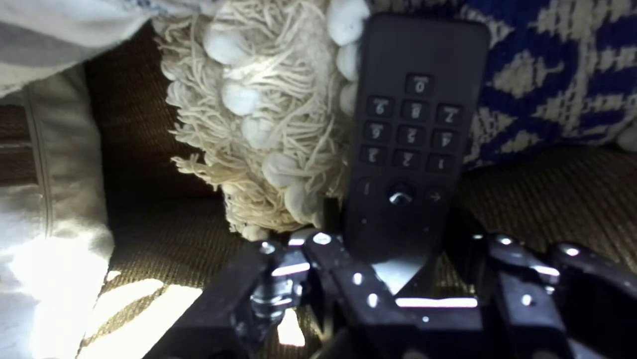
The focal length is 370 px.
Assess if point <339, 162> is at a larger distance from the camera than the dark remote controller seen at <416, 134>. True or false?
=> true
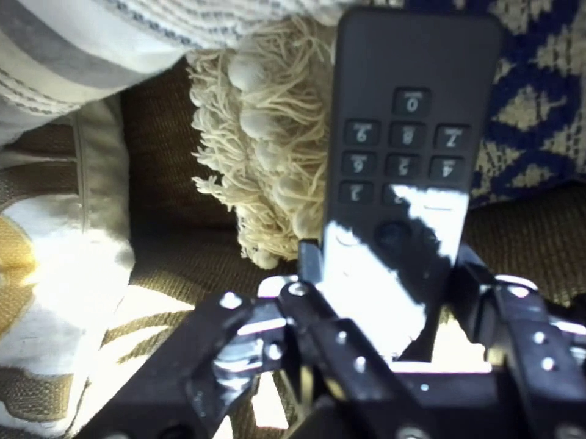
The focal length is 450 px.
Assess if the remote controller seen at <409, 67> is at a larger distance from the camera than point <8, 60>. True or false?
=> false
